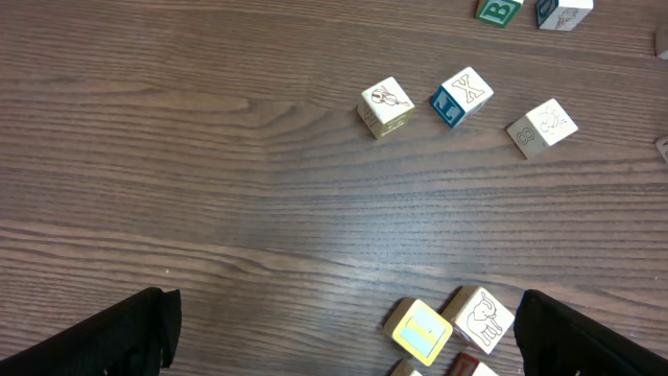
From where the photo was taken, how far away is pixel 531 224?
268mm

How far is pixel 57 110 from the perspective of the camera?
27.5 cm

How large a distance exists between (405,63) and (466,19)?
0.260 feet

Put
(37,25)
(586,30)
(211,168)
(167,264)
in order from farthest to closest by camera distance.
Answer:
(586,30), (37,25), (211,168), (167,264)

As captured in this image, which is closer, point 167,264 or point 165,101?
point 167,264

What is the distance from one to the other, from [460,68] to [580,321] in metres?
0.275

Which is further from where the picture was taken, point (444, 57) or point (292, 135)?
point (444, 57)

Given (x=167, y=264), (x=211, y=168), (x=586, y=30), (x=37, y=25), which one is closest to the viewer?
(x=167, y=264)

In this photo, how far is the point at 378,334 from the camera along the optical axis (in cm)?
24.0

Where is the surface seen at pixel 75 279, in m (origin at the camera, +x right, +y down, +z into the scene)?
(-0.186, 0.065, 0.240)

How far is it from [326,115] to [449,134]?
10.5 centimetres

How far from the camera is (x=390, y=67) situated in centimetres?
30.0

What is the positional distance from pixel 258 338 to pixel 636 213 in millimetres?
314

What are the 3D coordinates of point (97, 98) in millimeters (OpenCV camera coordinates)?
(-198, -75, 279)

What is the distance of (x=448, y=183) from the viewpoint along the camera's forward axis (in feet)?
0.897

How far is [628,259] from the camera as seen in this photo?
26.4cm

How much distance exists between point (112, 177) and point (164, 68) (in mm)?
102

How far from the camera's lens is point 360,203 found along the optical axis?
26.5 cm

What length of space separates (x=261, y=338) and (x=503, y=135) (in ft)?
0.824

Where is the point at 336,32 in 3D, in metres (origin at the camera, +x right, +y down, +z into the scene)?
(0.001, -0.142, 0.307)

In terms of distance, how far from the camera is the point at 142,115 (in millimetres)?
277

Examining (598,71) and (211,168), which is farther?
(598,71)

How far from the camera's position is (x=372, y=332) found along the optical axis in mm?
240
